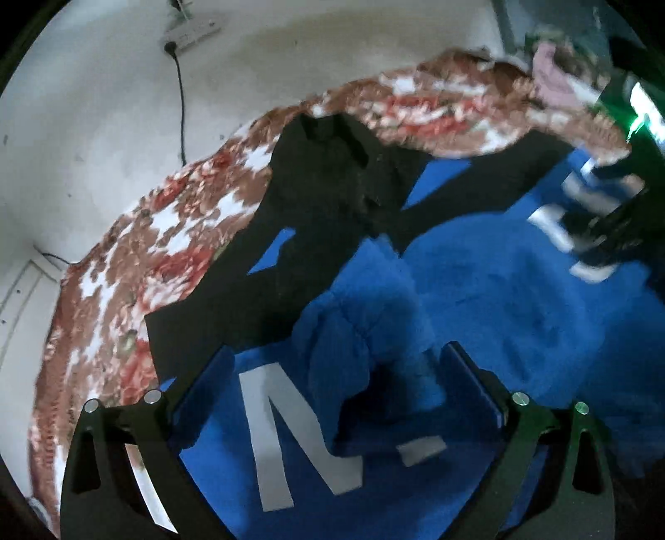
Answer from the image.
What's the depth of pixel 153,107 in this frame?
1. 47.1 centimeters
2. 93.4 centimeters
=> 1. 47.1 centimeters
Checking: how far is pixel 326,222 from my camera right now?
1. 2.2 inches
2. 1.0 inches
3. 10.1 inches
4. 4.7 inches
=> 3. 10.1 inches
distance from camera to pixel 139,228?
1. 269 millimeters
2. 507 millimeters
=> 2. 507 millimeters
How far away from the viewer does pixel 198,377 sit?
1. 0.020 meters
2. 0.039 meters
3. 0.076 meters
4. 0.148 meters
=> 3. 0.076 meters
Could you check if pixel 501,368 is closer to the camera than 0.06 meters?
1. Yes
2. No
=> 2. No
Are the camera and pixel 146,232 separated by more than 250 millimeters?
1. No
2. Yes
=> 2. Yes
